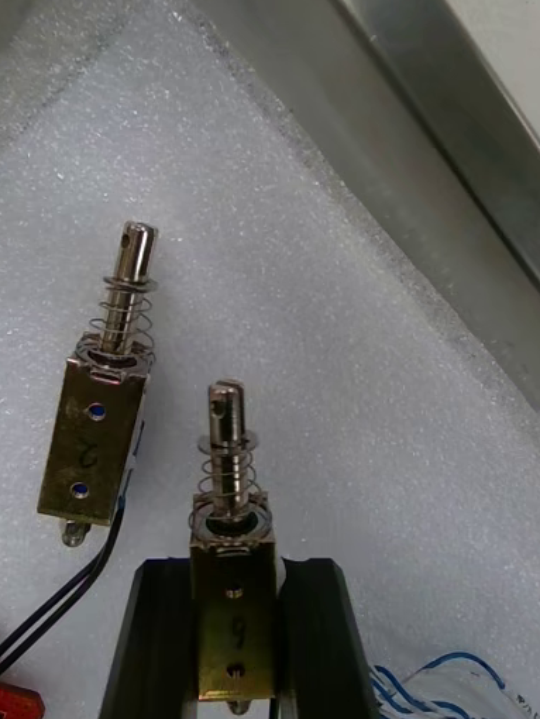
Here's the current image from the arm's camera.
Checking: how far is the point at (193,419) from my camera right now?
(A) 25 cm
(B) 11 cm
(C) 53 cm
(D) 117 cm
B
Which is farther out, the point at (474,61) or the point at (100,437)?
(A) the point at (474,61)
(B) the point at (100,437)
B
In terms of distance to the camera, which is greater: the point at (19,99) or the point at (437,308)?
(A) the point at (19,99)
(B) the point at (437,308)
B
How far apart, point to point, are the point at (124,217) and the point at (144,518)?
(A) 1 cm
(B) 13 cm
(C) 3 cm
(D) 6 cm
D
